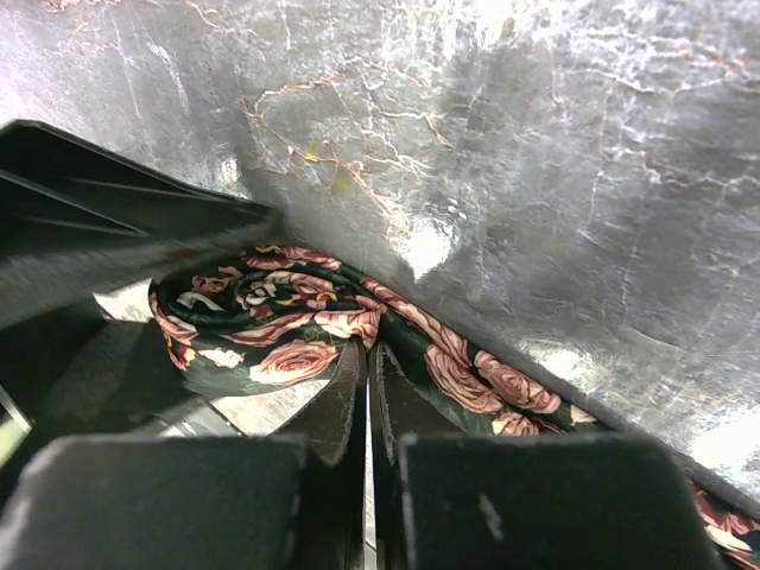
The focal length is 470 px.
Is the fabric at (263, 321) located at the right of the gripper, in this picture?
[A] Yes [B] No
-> [B] No
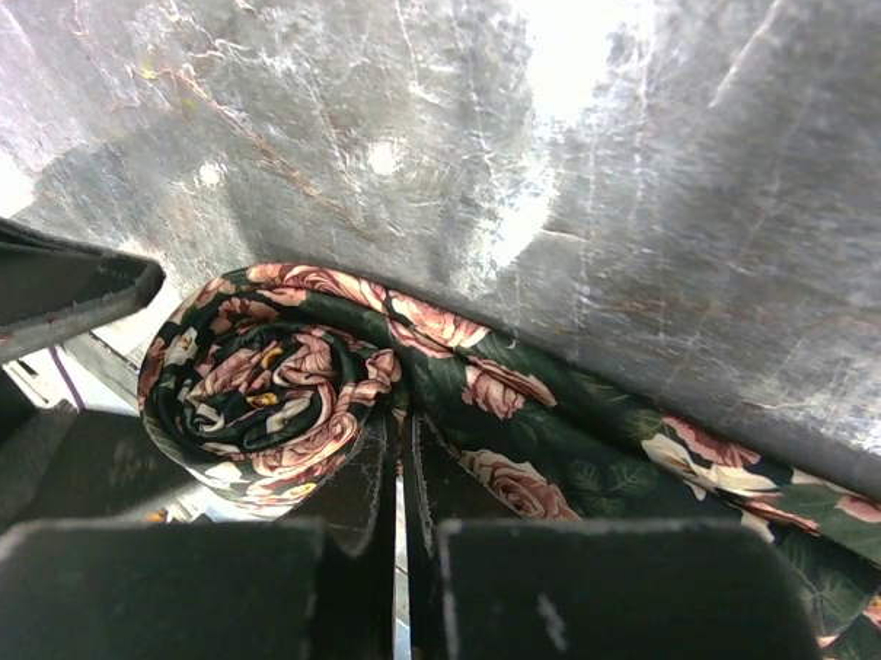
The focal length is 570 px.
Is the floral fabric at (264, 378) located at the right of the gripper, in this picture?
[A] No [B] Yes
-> [A] No
